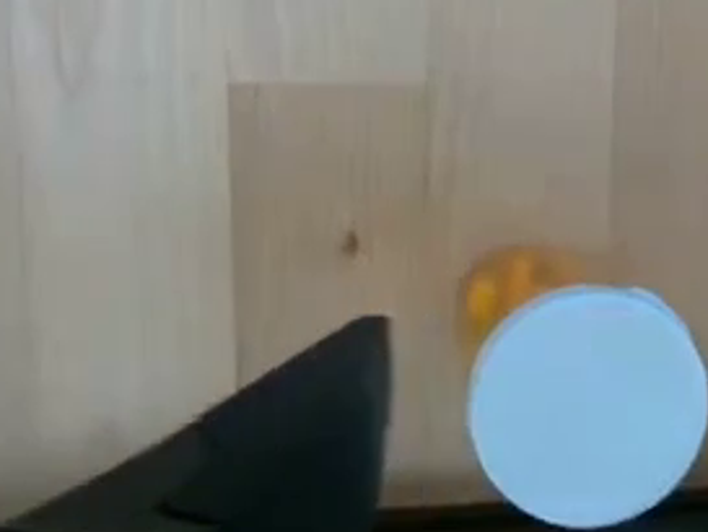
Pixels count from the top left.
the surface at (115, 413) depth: 22.0 centimetres.
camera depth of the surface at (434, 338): 21.6 centimetres.
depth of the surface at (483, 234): 21.1 centimetres.
